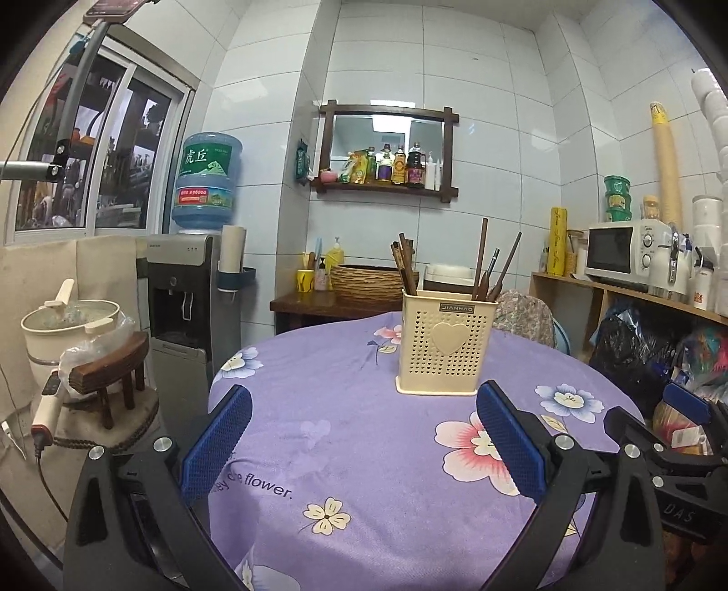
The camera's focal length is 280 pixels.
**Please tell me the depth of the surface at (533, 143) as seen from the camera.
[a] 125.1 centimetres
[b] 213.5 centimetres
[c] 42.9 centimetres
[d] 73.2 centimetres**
[a]

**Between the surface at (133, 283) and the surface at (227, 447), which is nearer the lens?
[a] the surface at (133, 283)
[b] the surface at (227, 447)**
[b]

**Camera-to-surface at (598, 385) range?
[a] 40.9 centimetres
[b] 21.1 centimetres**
[a]

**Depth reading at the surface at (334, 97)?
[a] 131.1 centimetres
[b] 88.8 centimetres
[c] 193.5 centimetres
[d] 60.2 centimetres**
[a]

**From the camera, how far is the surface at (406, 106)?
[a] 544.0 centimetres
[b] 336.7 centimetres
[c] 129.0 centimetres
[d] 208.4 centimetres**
[c]

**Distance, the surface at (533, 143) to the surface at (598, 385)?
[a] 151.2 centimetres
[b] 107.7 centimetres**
[a]

